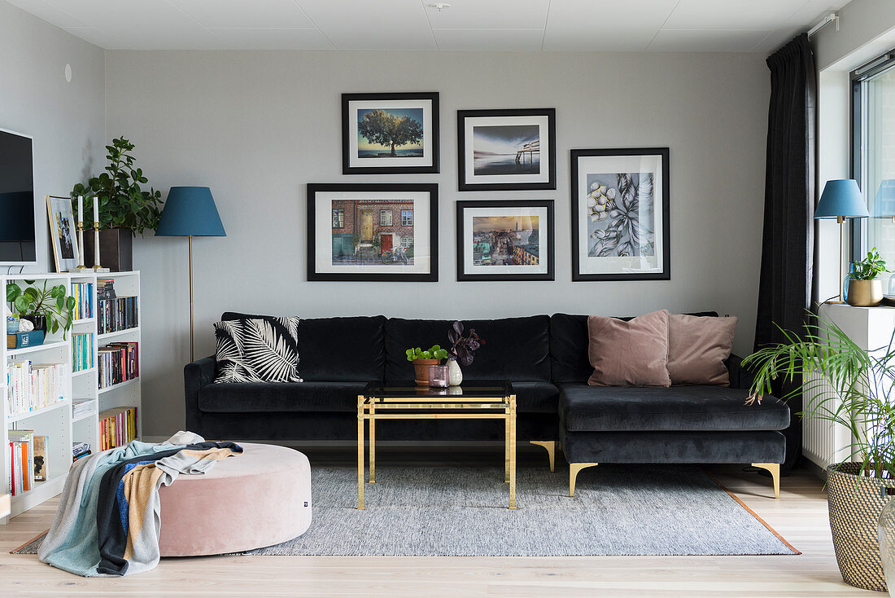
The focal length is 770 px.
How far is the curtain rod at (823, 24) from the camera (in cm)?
440.2
